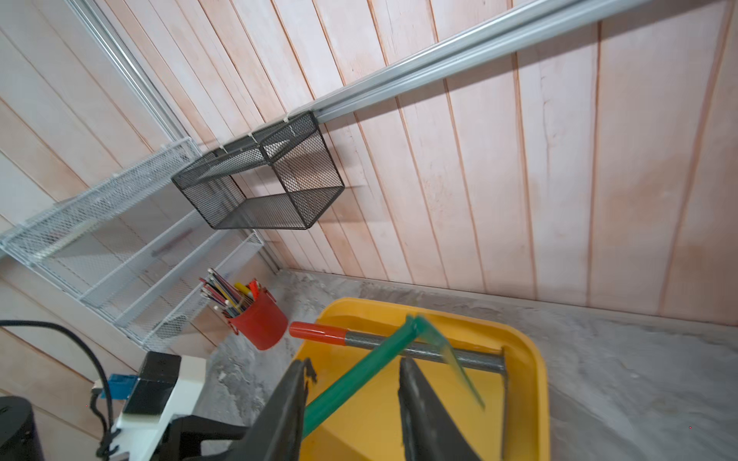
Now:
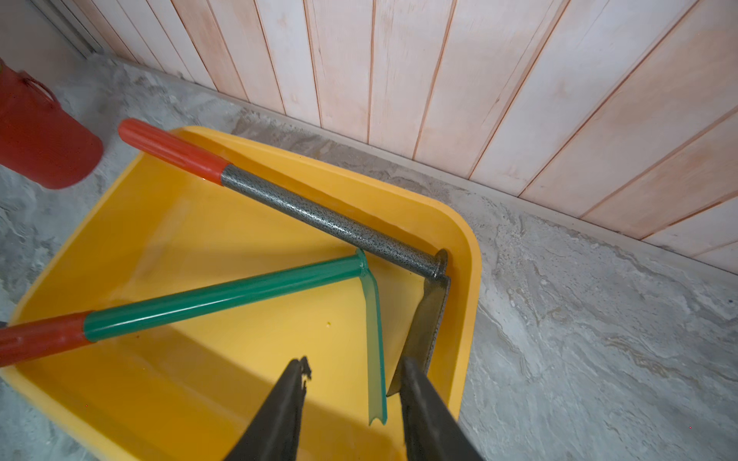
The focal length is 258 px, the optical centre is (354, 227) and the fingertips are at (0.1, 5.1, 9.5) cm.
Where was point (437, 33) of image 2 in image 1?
[468, 222]
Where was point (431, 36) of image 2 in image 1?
[465, 224]
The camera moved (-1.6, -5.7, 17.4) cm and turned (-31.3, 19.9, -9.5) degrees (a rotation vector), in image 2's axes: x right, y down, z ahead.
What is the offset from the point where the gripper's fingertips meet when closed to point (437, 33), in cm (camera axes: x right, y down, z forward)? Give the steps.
Match in image 1: (468, 222)
Lens distortion: small, but non-square pixels can throw off triangulation
Estimated depth ≈ 23.5 cm
Right of the camera ≈ 7.6 cm
Down from the camera ≈ -16.5 cm
Offset = (right, down, depth) - fingertips = (7.6, -16.5, 23.5) - (0.1, 5.1, 9.5) = (7.5, -21.6, 14.0) cm
Between the fingers? no
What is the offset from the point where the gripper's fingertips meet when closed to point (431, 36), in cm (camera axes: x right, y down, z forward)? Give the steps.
Match in image 1: (465, 224)
Lens distortion: small, but non-square pixels can throw off triangulation
Estimated depth ≈ 23.9 cm
Right of the camera ≈ 7.2 cm
Down from the camera ≈ -16.5 cm
Offset = (right, down, depth) - fingertips = (7.2, -16.5, 23.9) - (0.1, 5.1, 9.5) = (7.1, -21.6, 14.4) cm
Between the fingers? no
